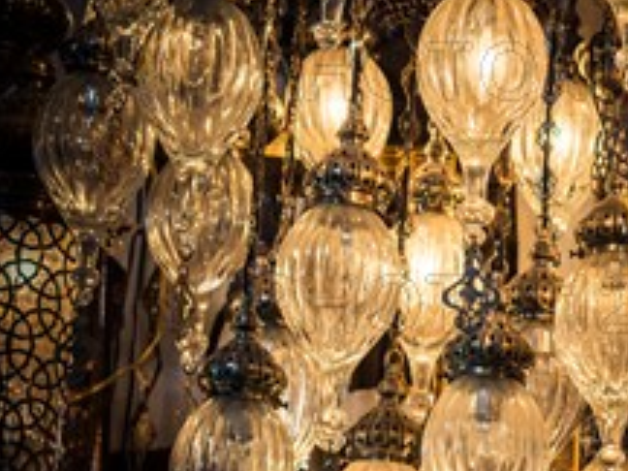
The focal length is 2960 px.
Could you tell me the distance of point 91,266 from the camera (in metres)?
4.68

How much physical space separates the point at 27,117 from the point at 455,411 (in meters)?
0.97

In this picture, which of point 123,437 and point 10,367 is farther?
point 123,437

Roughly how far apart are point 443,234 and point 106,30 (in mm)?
689

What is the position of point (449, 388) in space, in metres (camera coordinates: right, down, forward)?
(0.20, 0.23, 4.40)

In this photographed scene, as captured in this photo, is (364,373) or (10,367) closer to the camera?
(10,367)

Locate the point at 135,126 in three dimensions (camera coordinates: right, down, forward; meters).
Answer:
(-0.28, -0.17, 4.67)

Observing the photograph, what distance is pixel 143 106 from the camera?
179 inches

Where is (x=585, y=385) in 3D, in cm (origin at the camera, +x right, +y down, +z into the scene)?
(40, 22, 440)

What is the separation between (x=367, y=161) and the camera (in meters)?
4.59

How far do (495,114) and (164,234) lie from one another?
583 millimetres

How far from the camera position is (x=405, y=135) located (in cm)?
532

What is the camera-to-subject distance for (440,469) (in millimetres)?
4350

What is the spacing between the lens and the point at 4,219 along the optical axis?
190 inches

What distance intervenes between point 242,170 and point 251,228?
3.7 inches

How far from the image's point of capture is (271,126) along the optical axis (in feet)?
17.0

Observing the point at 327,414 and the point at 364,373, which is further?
the point at 364,373

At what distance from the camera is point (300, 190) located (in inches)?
221

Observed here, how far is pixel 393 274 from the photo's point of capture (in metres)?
4.49

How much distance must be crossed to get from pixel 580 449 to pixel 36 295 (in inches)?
45.9

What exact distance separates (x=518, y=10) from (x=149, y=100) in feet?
1.89
